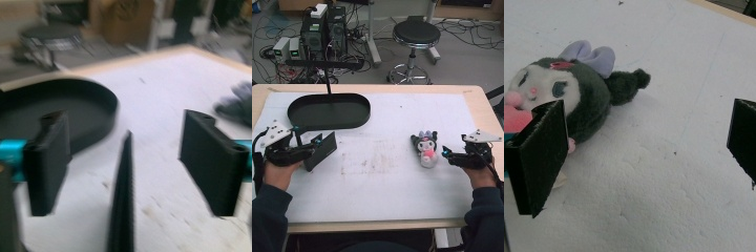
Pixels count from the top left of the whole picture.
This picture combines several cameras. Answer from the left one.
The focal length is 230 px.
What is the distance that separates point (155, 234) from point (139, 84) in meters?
0.309

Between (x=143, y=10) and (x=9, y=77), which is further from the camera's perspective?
(x=143, y=10)

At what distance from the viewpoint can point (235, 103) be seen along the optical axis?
0.379m

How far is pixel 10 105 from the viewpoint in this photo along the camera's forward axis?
0.331 m

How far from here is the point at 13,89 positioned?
0.328 metres

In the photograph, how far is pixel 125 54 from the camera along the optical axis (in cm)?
246.9

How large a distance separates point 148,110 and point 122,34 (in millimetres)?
2456

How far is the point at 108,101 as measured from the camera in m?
0.355

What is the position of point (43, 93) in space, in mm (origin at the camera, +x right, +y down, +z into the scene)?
(-135, -52, 362)

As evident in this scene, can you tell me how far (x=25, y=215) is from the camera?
0.206 m

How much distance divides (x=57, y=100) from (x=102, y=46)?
2388mm

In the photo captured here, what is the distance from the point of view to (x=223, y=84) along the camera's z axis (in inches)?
19.91

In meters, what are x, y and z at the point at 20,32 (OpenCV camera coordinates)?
(-0.511, -0.450, 1.055)

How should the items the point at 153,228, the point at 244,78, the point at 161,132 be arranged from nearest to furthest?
the point at 153,228 → the point at 161,132 → the point at 244,78

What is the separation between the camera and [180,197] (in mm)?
247

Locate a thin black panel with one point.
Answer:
(123, 193)

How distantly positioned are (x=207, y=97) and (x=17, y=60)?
2.050 meters

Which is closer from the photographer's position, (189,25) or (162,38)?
(189,25)
